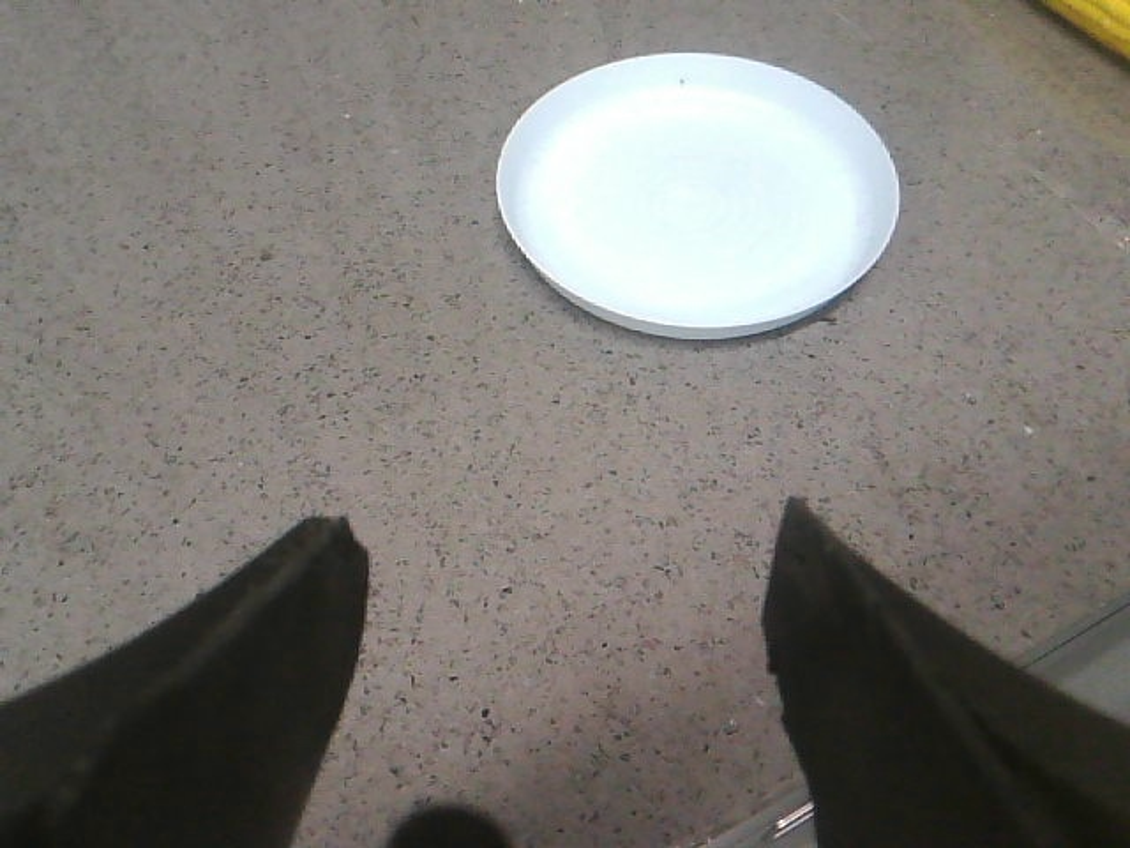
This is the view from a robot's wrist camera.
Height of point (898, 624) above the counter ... 209 millimetres
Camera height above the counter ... 294 millimetres
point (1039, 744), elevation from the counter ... 221 millimetres
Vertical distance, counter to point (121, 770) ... 223 millimetres
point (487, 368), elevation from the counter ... 0 millimetres
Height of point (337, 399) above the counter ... 0 millimetres
